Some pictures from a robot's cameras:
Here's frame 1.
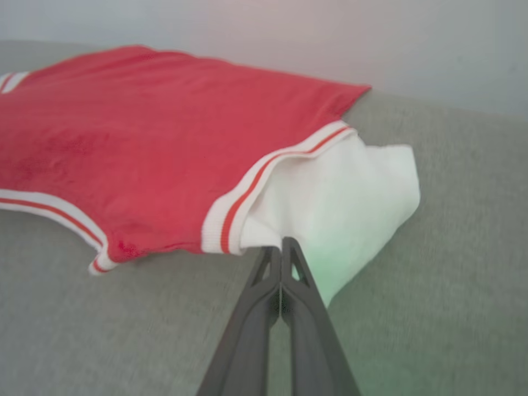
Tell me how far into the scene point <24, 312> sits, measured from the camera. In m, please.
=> 0.172 m
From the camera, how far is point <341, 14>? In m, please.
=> 0.317 m
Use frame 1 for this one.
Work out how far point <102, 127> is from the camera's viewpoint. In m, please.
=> 0.217 m
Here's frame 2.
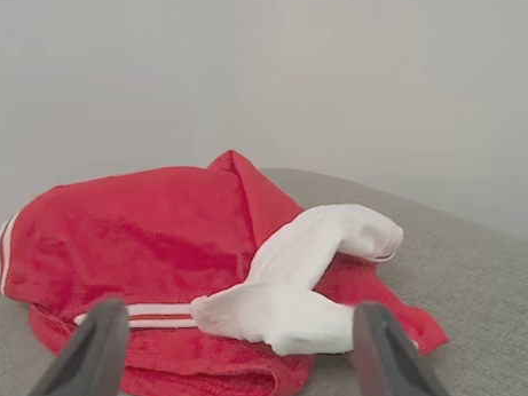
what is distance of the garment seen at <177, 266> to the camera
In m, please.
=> 0.314 m
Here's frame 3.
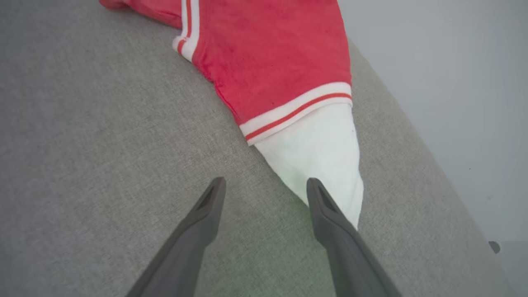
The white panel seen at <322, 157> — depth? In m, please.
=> 0.143 m
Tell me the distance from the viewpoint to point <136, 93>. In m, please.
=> 0.139 m
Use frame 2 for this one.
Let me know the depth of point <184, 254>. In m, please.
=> 0.312 m
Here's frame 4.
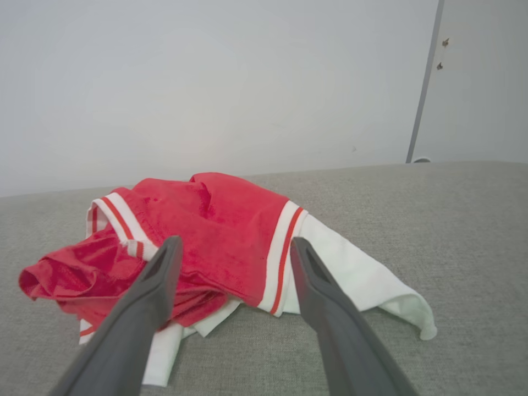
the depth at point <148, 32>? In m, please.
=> 0.402 m
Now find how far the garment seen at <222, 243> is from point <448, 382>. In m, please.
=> 0.139 m
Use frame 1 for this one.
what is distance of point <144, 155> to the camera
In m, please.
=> 0.205 m
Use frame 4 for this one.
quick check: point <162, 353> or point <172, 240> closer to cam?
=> point <172, 240>
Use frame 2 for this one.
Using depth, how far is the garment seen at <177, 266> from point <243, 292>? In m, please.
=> 0.078 m
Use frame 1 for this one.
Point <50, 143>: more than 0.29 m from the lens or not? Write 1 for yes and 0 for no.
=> 0
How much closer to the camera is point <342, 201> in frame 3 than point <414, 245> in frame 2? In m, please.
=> 0.238 m
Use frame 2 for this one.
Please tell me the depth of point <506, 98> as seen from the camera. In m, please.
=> 0.476 m
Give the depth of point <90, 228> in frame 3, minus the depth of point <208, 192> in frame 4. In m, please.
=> -0.104 m
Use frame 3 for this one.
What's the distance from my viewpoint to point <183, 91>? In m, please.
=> 0.149 m
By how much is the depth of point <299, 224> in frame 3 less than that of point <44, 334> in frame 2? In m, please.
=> 0.165 m
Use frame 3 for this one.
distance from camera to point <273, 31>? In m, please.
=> 0.160 m
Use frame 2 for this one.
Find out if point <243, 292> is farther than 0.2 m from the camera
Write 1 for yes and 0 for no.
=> 1
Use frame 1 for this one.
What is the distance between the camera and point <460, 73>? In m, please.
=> 0.320 m
